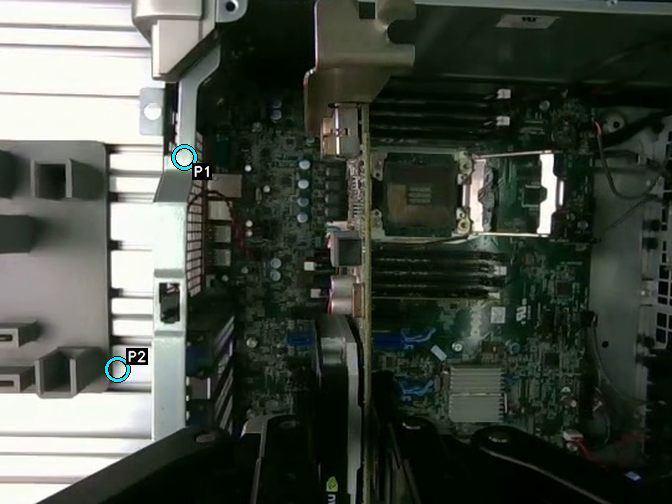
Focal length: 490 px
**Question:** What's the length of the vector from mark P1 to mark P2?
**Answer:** 23.8cm

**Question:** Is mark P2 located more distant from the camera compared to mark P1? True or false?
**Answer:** true

